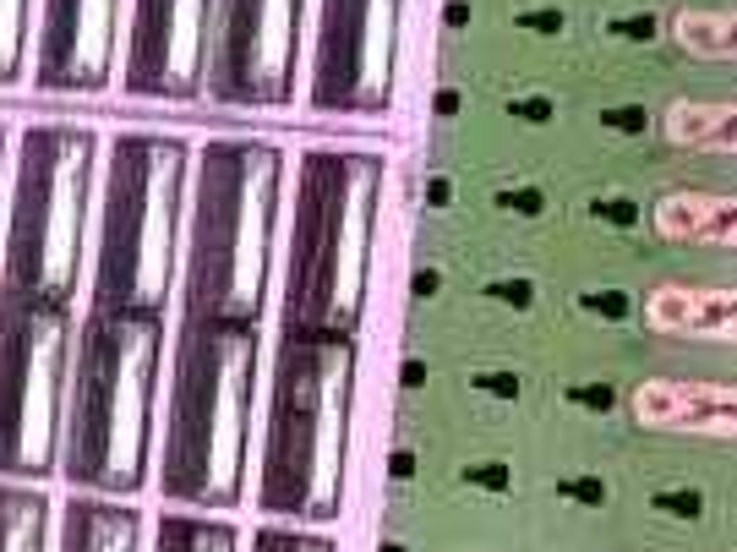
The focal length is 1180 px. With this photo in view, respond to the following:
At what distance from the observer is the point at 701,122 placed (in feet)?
2.114

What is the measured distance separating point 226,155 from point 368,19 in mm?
83

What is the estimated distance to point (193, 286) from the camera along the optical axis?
0.501 m

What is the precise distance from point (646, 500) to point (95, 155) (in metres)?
0.333

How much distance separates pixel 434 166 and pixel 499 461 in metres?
0.164

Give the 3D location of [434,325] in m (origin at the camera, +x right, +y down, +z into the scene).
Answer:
(0.034, 0.027, 0.643)

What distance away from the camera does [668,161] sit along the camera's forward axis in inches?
25.33

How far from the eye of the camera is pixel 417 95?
0.637 meters

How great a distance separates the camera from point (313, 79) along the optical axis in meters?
0.512

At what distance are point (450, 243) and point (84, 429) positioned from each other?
0.781ft

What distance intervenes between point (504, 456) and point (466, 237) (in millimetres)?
119

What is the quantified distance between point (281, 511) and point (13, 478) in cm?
11.8

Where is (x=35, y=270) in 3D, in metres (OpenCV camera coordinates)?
(-0.148, -0.002, 0.514)

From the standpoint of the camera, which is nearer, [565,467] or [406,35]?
[406,35]

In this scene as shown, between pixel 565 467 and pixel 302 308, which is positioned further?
pixel 565 467

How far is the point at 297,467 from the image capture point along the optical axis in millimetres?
494

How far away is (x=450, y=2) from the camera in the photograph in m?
0.666

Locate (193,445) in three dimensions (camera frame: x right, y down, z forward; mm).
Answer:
(-76, 73, 499)

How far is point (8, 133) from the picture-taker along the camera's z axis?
51.7 centimetres

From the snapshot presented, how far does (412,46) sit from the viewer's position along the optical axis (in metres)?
0.523
